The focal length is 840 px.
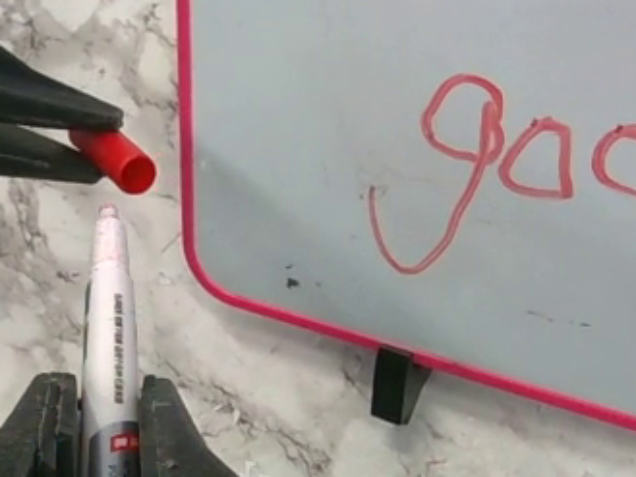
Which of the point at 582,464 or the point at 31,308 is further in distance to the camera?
the point at 31,308

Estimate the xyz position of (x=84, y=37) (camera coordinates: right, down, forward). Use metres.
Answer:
(-0.147, -0.126, 0.514)

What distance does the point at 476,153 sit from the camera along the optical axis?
29.4 cm

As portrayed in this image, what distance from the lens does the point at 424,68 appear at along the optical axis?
291 millimetres

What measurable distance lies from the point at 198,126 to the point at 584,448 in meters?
0.19

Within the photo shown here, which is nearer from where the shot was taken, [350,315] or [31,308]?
[350,315]

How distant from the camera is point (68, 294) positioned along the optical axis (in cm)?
42.2

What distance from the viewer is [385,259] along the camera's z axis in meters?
0.33

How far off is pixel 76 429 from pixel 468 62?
200 millimetres

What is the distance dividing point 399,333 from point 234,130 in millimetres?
101

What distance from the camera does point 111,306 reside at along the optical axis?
0.509ft

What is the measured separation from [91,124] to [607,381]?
197mm

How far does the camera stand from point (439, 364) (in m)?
0.33

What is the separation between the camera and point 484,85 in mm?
285

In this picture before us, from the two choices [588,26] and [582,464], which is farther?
[582,464]

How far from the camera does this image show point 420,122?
0.30m

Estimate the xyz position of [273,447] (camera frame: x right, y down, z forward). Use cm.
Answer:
(-2.0, 9.0, 35.9)

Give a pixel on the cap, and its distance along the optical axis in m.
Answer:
(116, 161), 0.210 m

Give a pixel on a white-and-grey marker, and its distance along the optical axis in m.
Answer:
(109, 377), 0.138 m
